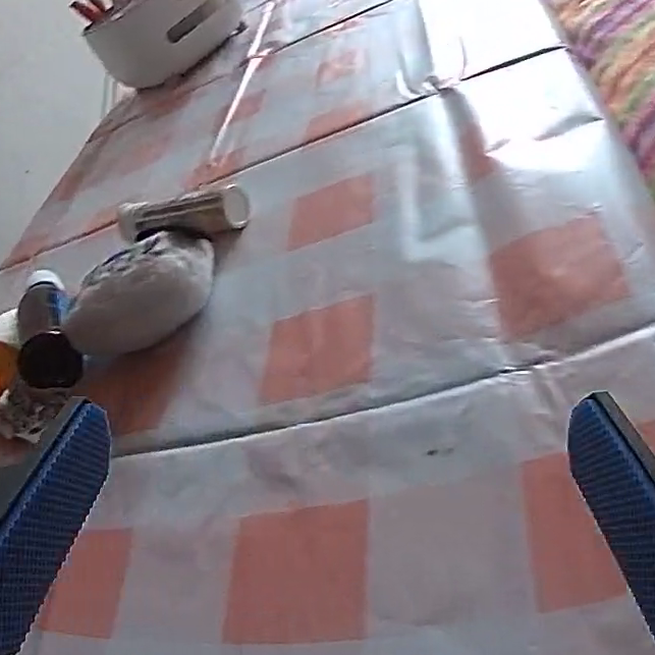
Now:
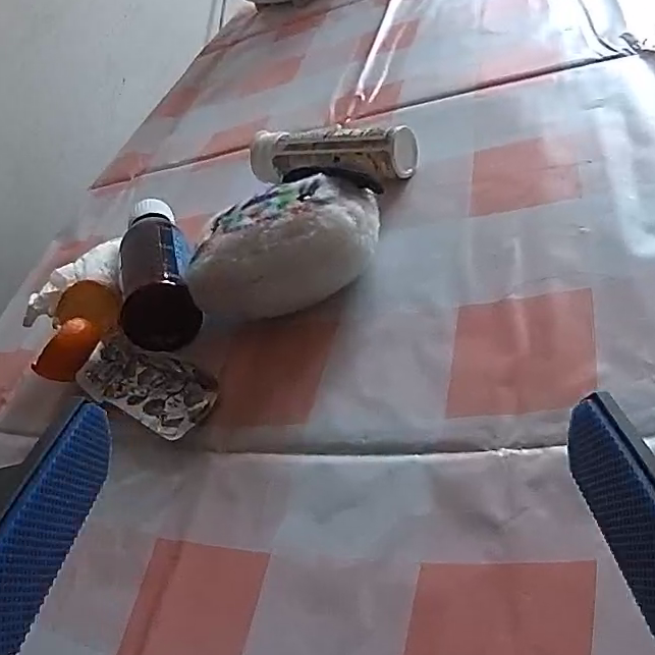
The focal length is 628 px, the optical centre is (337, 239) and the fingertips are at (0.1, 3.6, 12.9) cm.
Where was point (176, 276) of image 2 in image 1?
[59, 327]
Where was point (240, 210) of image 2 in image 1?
[101, 267]
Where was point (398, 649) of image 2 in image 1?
[226, 585]
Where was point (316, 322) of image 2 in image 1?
[166, 350]
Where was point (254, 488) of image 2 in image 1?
[122, 482]
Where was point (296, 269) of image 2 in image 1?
[144, 308]
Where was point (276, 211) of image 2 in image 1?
[126, 264]
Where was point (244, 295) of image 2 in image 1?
[109, 335]
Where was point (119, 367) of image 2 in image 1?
[23, 408]
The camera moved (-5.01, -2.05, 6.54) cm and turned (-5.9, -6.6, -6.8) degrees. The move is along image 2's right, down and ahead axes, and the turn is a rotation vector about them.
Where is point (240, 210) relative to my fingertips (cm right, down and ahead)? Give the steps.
In image 1: (101, 267)
Lens distortion: too large to triangulate
Estimated depth ≈ 29.7 cm
Right of the camera = (x − centre x) × depth / focal length = (240 − 337) × 29.7 / 628 = -4.6 cm
Down from the camera = (y − centre y) × depth / focal length = (210 − 239) × 29.7 / 628 = -1.4 cm
Offset = (right, down, depth) − fingertips = (-4.6, -1.4, 29.7) − (0.1, 3.6, 12.9) = (-4.7, -5.0, 16.8) cm
If I closed now, would that point be between the fingertips? no
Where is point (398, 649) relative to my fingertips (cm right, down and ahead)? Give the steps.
In image 1: (226, 585)
Lens distortion: too large to triangulate
Estimated depth ≈ 16.0 cm
Right of the camera ≈ 1.9 cm
Down from the camera ≈ 12.4 cm
Offset = (right, down, depth) − fingertips = (1.9, 12.4, 16.0) − (0.1, 3.6, 12.9) = (1.8, 8.8, 3.1) cm
If I closed now, would that point be between the fingertips? no
